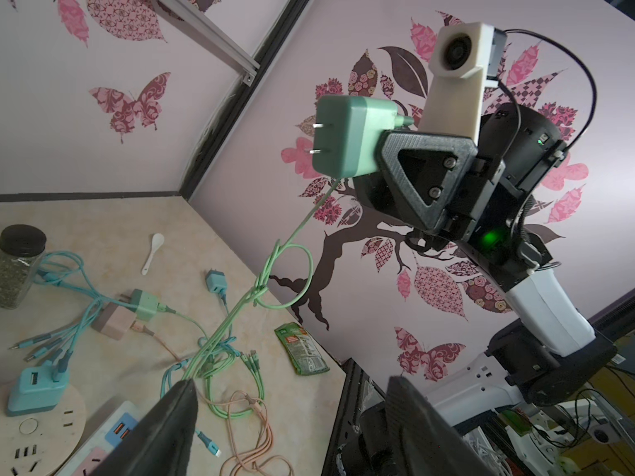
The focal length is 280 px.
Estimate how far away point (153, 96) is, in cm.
64.7
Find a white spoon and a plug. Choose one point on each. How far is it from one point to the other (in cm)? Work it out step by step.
White spoon: at (156, 242), depth ≈ 64.3 cm
Plug: at (35, 396), depth ≈ 27.9 cm
Gap in the image plane ≈ 14.7 cm
Depth gap = 64.3 - 27.9 = 36.4 cm
Total distance = √(gap in the image plane² + depth gap²) = √(14.7² + 36.4²) = 39.3 cm
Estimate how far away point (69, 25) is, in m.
0.439
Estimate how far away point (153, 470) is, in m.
0.069
